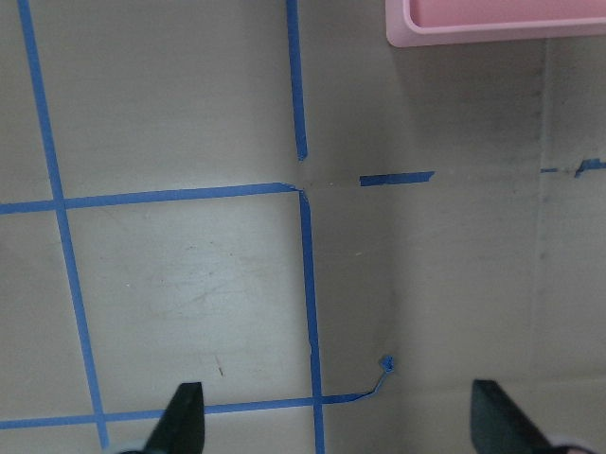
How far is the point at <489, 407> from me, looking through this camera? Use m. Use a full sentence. The distance between the lens and the point at <489, 407> is 0.130 metres.
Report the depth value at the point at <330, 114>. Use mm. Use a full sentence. The distance between the lens and the point at <330, 114> is 422 millimetres.
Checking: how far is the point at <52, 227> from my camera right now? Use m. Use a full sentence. From where the picture was taken, the point at <52, 227> is about 0.437 metres away.
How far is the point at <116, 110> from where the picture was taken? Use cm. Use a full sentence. From the lens, the point at <116, 110> is about 41.5 centimetres away.
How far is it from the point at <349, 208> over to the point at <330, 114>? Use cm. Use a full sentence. The direct distance between the point at <349, 208> and the point at <330, 114> works out to 9.4 centimetres.
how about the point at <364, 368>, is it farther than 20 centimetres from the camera Yep.
